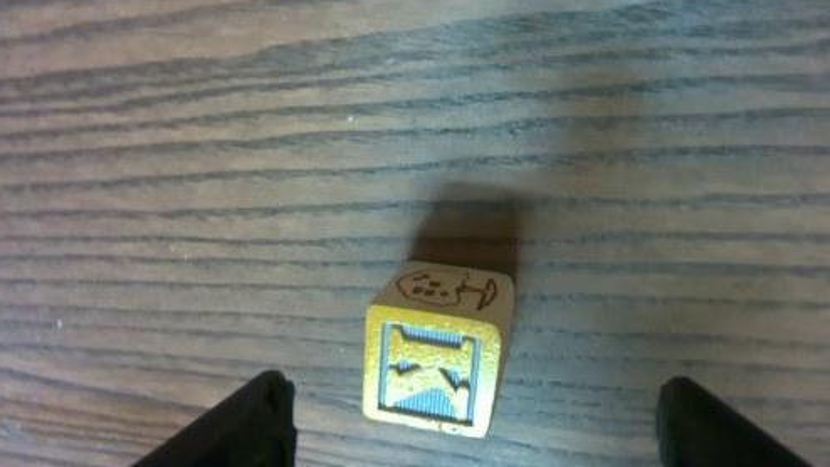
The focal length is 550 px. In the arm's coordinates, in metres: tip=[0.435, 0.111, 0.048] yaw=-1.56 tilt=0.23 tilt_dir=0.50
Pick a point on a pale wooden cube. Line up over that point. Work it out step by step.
Pale wooden cube: at (439, 313)
Going straight down, the gripper lands at: (501, 339)
Gap right in the picture ≈ -0.014 m
Gap up in the picture ≈ 0.005 m
Picture right, in the arm's axes = (cos(yaw), sin(yaw)) = (cos(-1.56), sin(-1.56)) = (0.011, -1.000)
Picture up, in the arm's axes = (-sin(yaw), cos(yaw)) = (1.000, 0.011)
Move = gap right * picture right + gap up * picture up = -0.014 * (0.011, -1.000) + 0.005 * (1.000, 0.011) = (0.005, 0.014) m
Target = tip + move = (0.435, 0.111) + (0.005, 0.014) = (0.440, 0.125) m
Length of the move = sqrt(0.005^2 + 0.014^2) = 0.015 m
Lined up to begin with (within 0.02 m)? 0.015 < 0.02, so yes
